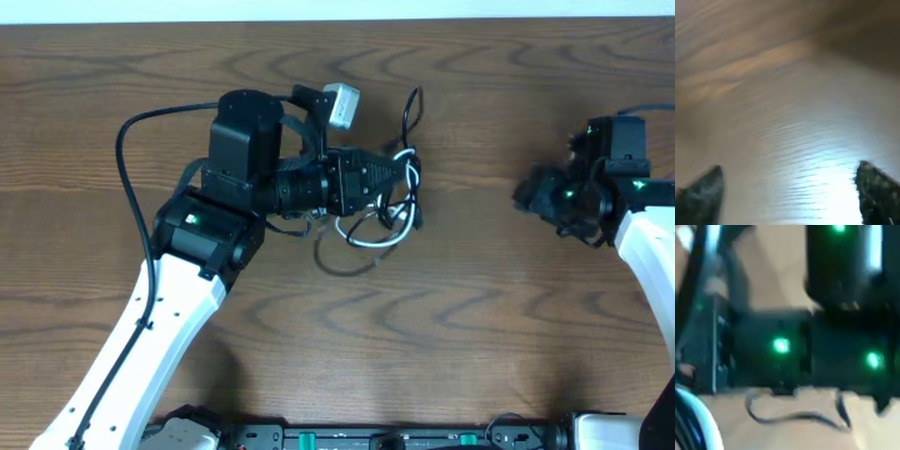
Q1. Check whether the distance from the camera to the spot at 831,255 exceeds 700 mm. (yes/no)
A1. no

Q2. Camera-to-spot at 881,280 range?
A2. 279 mm

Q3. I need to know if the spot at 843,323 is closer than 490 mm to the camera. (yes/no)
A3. yes

